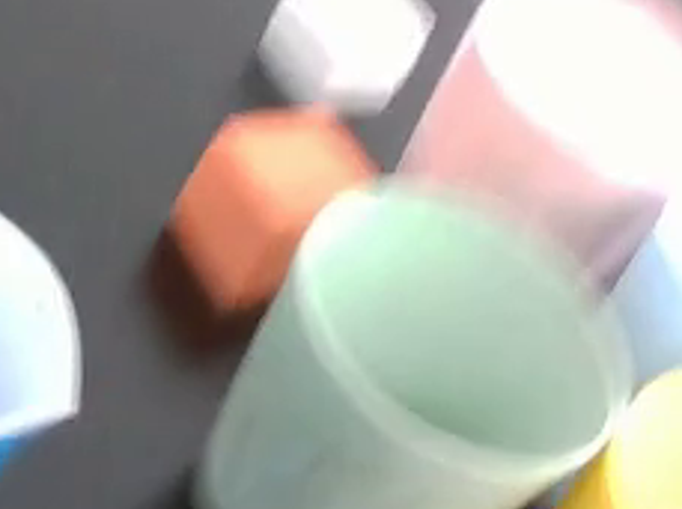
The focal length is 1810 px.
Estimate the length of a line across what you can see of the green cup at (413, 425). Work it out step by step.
True size ≈ 7.1 cm
Edge pixels: (251, 346), (542, 489)
Size in the image = √((542 - 251)² + (489 - 346)²) = 324 px
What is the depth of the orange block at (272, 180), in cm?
49.4
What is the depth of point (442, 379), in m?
0.44
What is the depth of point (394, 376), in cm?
44.9
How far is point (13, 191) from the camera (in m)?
0.50
